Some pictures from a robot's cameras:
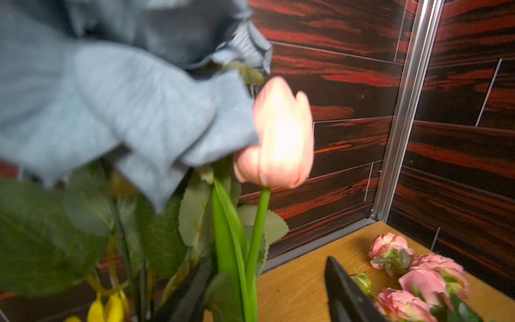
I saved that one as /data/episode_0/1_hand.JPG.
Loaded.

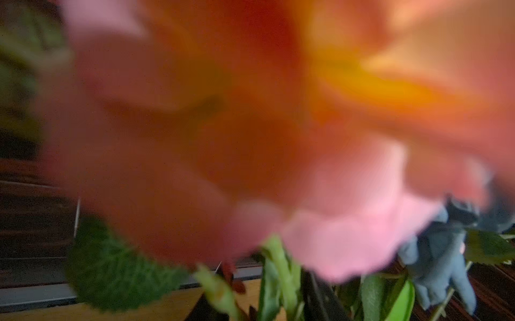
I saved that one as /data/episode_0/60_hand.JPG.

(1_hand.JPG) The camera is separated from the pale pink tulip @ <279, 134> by 6.6cm.
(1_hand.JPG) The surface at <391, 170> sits 47.3cm from the camera.
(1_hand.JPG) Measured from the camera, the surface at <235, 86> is 6.2cm away.
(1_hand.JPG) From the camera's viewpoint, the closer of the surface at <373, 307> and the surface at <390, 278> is the surface at <373, 307>.
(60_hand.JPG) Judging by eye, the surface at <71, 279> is 6.8cm from the camera.
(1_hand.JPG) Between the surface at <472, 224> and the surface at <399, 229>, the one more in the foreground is the surface at <472, 224>.
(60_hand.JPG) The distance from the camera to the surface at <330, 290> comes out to 6.9cm.
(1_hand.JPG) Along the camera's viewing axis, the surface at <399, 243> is 33.7cm out.
